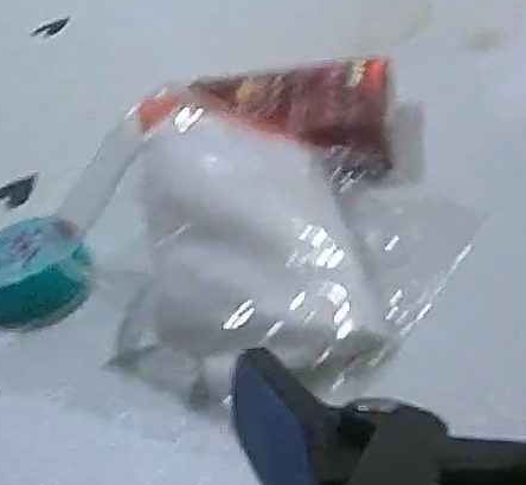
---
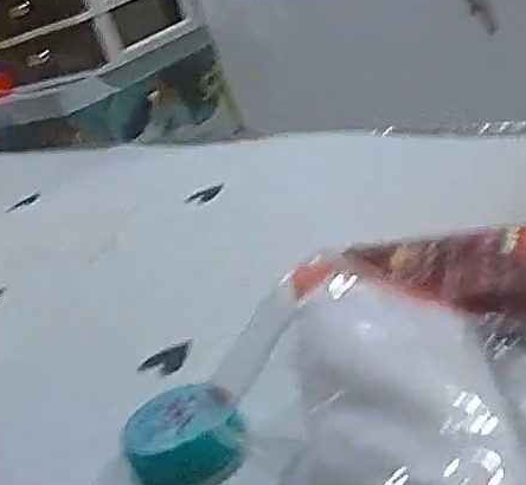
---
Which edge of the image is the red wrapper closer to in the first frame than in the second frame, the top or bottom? top
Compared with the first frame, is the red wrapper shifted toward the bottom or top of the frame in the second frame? bottom
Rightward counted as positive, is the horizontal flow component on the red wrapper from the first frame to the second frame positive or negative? positive
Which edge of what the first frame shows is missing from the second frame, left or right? right
